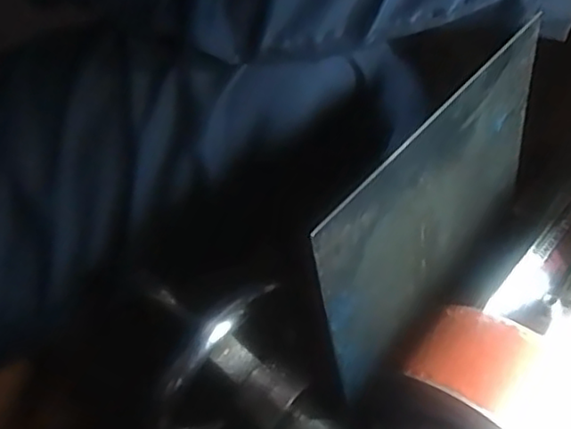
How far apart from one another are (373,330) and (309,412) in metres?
0.068

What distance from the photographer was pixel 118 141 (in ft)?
1.431

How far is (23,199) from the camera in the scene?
444 millimetres

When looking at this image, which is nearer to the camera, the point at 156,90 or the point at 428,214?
the point at 428,214

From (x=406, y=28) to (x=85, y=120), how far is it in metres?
0.214

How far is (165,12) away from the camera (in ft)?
1.223

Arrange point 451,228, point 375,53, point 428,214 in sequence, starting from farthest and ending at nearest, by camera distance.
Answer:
point 375,53 > point 451,228 > point 428,214

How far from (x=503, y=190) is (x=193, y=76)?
20.4cm

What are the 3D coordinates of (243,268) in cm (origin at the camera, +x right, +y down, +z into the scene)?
(-2.4, 3.2, 39.6)

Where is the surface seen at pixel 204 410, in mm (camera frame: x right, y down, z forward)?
(-46, 112, 387)

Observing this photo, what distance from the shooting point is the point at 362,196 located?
26.5 cm

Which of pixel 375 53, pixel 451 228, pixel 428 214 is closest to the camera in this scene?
pixel 428 214

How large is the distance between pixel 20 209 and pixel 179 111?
0.123 metres

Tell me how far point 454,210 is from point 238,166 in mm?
138

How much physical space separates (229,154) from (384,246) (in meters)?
0.147

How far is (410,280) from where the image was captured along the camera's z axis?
34.9 cm

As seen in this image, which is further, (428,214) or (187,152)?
(187,152)

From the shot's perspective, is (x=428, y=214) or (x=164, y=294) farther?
(x=164, y=294)

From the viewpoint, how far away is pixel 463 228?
0.376 meters

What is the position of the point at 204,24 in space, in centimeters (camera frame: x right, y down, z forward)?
(-4.5, -10.5, 37.1)

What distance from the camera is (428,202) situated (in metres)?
0.319

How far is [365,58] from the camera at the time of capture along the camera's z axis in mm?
410

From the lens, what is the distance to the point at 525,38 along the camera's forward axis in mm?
312
